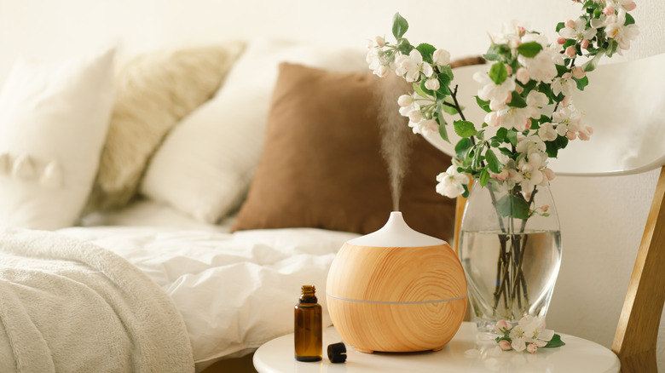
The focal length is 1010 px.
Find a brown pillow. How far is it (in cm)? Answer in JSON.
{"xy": [337, 162], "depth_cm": 175.6}
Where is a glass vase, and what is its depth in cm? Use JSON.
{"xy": [510, 252], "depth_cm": 132.9}
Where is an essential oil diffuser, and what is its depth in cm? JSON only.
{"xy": [396, 290], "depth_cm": 127.3}
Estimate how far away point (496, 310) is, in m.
1.348
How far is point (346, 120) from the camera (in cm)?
177.6
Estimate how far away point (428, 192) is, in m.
1.750
